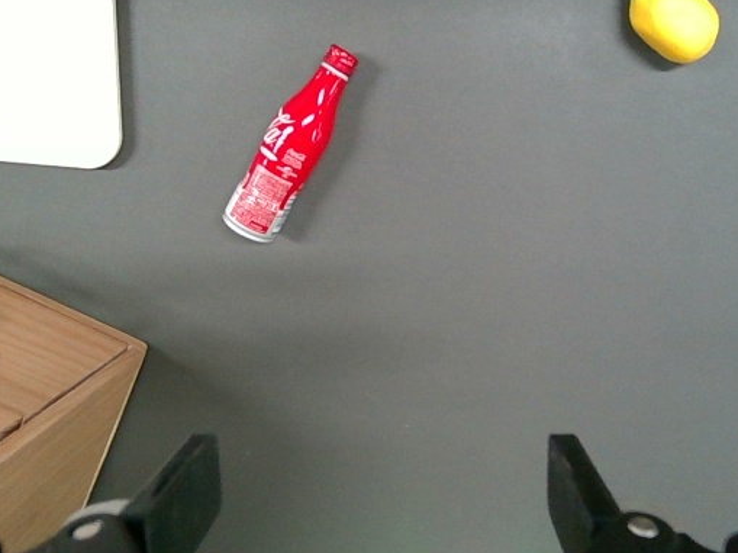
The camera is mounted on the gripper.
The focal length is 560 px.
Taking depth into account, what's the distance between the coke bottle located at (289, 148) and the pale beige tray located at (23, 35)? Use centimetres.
28.0 centimetres
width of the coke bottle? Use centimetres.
5.0 centimetres
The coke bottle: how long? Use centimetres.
18.5 centimetres
